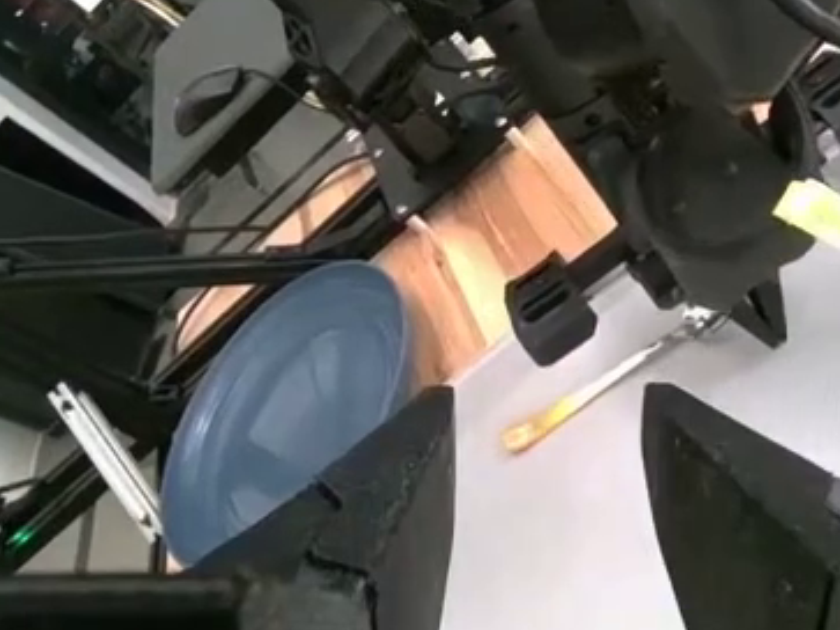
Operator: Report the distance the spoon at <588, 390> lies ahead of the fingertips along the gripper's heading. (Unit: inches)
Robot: 10.9
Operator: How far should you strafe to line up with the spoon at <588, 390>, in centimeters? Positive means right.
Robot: +4.5
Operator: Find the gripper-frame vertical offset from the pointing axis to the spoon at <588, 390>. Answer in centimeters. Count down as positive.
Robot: +14.6
